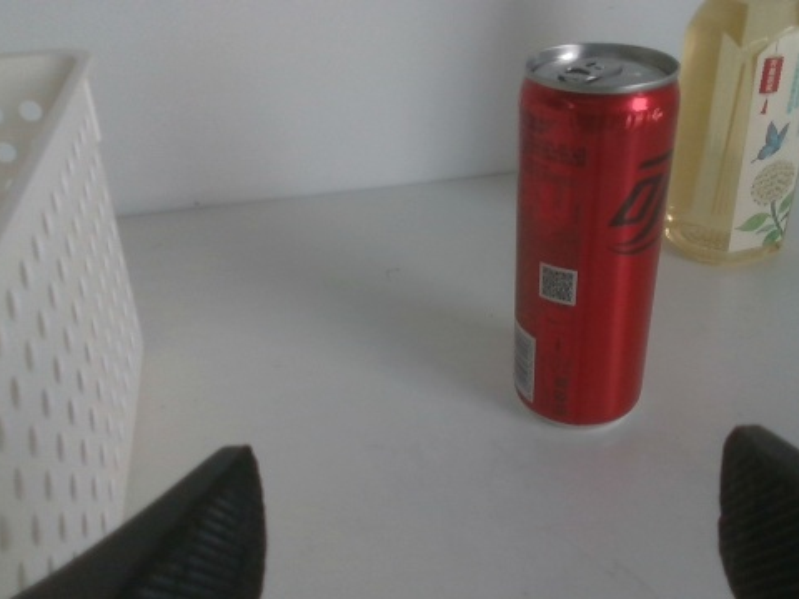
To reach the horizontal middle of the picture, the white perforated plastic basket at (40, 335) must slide right.
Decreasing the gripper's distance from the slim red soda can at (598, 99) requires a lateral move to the right.
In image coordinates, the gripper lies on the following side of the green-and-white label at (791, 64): left.
